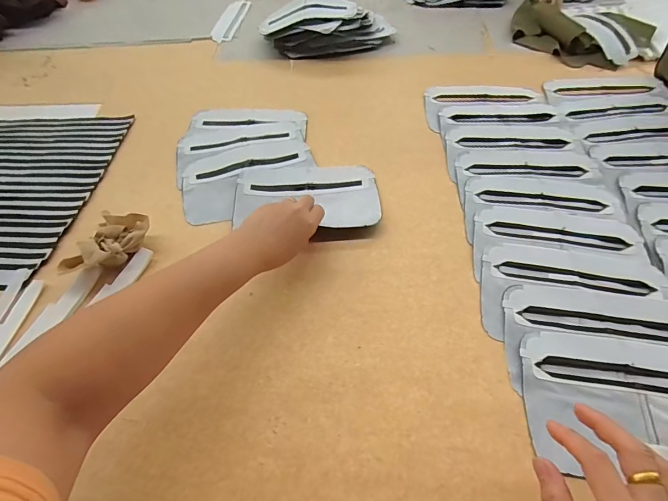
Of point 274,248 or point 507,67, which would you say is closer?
point 274,248

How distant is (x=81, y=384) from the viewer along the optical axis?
0.247 metres

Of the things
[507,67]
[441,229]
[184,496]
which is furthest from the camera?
[507,67]

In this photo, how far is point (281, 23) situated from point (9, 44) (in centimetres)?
58.6

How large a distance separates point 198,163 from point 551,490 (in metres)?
0.555

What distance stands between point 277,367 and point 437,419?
16.2 cm

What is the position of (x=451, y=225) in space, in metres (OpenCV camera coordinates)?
(0.152, -0.032, 0.485)

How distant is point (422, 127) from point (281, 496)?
52.5 cm

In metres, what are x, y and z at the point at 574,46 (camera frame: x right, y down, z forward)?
(0.440, -0.372, 0.688)

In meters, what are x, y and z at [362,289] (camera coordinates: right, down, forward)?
(0.033, 0.045, 0.435)

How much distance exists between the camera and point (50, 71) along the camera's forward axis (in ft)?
2.361

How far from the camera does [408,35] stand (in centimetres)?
76.6

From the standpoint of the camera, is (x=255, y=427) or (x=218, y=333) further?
(x=218, y=333)

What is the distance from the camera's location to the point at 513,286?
0.424 metres

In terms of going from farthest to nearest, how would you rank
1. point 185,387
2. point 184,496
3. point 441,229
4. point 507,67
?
point 507,67, point 441,229, point 185,387, point 184,496

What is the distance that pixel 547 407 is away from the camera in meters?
0.345

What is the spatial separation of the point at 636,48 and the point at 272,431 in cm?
85.4

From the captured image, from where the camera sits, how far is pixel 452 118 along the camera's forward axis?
23.81 inches

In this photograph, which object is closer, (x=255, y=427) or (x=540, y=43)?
(x=255, y=427)

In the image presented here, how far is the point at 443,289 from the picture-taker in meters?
0.433

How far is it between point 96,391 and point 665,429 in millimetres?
465

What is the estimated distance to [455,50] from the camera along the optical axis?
2.430ft

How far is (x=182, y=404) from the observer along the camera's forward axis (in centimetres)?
36.2
